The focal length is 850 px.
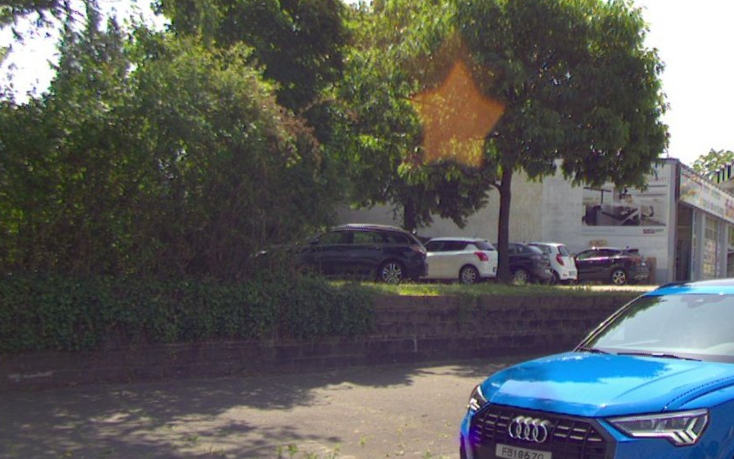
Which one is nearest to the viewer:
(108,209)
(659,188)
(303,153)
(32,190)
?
(32,190)

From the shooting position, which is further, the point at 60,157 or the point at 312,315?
the point at 312,315

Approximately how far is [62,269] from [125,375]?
163 centimetres

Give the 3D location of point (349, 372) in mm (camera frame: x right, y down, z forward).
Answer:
(-237, 2025, 12424)

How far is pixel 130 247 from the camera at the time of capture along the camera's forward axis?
38.3 ft

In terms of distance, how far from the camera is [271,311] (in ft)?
40.9

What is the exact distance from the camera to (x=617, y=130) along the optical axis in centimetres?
1572

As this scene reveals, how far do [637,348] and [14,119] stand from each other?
8250mm

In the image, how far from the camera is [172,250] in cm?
1237

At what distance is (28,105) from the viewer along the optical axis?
10.5 m

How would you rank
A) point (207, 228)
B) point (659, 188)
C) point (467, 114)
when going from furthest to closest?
point (659, 188) > point (467, 114) > point (207, 228)

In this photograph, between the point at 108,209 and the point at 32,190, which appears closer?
the point at 32,190

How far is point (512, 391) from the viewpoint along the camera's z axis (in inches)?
194

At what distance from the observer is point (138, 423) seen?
8.32 metres

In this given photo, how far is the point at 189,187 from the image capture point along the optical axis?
12862 mm

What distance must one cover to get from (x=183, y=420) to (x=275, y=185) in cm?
548

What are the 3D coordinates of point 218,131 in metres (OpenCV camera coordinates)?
(-1.98, -1.25, 11.80)

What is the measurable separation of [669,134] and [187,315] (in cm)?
1208

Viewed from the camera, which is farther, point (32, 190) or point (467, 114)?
point (467, 114)

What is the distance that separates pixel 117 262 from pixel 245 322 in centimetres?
189

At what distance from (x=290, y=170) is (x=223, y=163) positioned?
1.25m

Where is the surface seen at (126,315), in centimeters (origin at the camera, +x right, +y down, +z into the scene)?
(-309, 108, 1123)

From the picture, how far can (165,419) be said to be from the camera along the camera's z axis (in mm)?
8562
